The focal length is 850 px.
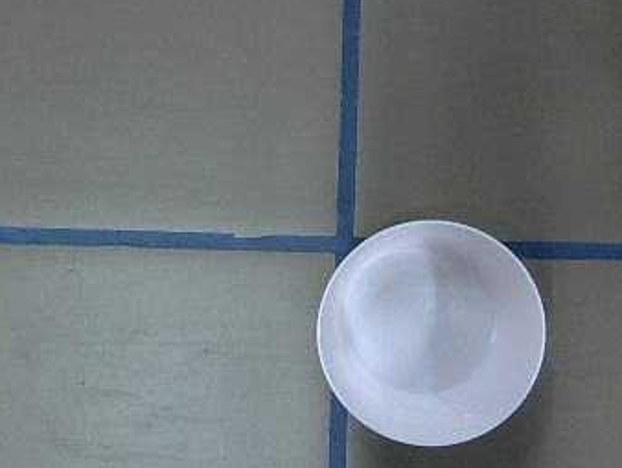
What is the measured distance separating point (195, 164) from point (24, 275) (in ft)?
0.397

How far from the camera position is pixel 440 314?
0.495m

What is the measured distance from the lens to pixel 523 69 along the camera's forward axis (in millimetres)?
488

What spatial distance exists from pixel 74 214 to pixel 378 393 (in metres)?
0.205

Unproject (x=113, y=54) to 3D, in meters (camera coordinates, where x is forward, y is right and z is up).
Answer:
(0.491, -0.115, 0.105)

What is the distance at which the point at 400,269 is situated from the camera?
49.3 cm

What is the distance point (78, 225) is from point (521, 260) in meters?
0.259

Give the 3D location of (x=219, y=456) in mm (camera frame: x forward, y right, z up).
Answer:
(505, -54, -131)

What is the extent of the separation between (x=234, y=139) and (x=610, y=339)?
0.245 metres

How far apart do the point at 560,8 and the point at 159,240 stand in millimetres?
265

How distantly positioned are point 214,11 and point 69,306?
0.193 meters

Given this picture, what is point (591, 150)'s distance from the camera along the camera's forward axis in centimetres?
49.0

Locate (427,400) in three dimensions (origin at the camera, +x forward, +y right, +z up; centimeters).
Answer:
(49.3, 6.7, -9.5)

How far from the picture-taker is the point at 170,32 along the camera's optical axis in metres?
0.490

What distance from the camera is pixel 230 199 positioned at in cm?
49.6

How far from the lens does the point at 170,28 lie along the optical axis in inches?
19.28

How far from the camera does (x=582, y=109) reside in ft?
1.604

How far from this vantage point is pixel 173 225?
49.7cm
